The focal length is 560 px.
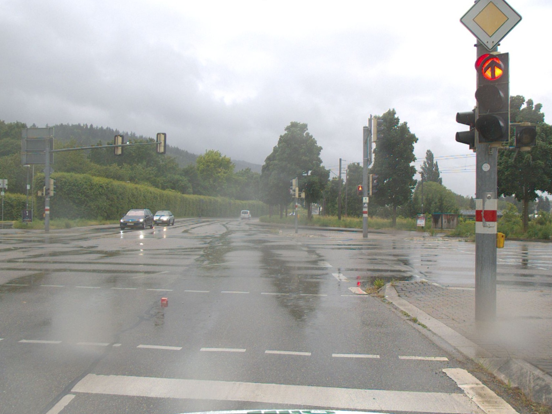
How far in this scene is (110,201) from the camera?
52.7 metres

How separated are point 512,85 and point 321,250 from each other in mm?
12827

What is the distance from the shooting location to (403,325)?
7.37 meters

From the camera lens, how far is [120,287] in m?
10.3

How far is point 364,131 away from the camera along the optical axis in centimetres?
3201

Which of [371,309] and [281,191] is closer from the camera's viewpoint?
[371,309]

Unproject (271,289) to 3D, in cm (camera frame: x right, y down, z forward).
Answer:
(-9, 148, 1041)

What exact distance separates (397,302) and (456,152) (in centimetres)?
254

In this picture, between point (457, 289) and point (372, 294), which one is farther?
point (457, 289)

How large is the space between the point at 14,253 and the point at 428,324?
47.7 ft

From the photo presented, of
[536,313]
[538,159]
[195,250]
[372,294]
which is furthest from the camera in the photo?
[195,250]

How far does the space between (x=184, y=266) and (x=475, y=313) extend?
8.09m

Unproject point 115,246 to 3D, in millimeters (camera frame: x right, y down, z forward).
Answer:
(-6154, 1429, 21141)

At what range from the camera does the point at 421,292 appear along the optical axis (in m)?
9.98

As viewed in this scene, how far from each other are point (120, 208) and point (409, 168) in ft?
93.2

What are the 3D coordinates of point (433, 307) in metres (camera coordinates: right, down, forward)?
(2.40, 1.46, 8.54)

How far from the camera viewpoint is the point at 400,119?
4549cm

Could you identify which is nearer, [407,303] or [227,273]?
[407,303]

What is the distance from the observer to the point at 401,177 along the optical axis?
45.5 meters

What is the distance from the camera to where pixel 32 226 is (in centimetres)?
3956

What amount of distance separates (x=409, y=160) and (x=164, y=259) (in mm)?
33414

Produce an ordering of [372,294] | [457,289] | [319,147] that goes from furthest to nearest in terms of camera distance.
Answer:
[319,147] > [457,289] > [372,294]

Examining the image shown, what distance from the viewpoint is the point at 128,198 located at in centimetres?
5828
